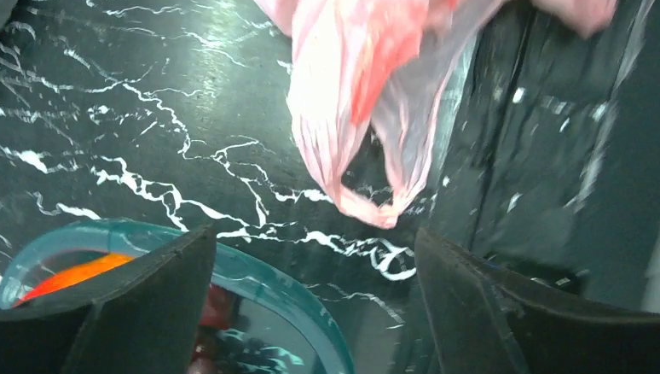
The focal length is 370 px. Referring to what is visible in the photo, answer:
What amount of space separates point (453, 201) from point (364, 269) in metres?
0.085

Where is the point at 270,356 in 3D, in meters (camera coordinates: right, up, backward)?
(-0.050, -0.142, -0.304)

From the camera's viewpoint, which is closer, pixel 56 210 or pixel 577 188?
pixel 577 188

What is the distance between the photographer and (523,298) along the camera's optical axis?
79mm

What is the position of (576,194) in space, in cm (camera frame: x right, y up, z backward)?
(17.6, -0.5, -26.5)

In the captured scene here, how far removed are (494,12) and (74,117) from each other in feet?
1.133

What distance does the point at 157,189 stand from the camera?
1.002 feet

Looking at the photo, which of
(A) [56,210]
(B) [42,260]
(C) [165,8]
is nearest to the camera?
(B) [42,260]

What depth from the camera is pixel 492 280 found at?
0.092 metres

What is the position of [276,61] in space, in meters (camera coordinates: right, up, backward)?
(-0.041, 0.096, -0.283)

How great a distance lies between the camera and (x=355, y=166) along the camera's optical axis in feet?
0.927

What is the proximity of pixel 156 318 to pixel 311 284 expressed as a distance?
8.18 inches

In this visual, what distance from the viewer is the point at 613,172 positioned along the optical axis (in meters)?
0.260

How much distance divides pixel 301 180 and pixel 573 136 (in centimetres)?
19.8

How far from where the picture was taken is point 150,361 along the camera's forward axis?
9.2cm

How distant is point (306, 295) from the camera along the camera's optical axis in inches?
8.80

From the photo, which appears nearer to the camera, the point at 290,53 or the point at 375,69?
the point at 375,69

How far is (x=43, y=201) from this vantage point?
320 mm

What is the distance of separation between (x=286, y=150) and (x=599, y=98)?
0.735 feet

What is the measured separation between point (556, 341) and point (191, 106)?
292mm

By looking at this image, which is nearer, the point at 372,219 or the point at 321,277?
the point at 372,219

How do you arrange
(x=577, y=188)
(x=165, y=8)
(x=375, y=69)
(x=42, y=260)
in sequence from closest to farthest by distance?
(x=375, y=69)
(x=42, y=260)
(x=577, y=188)
(x=165, y=8)

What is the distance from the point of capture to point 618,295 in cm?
26.7
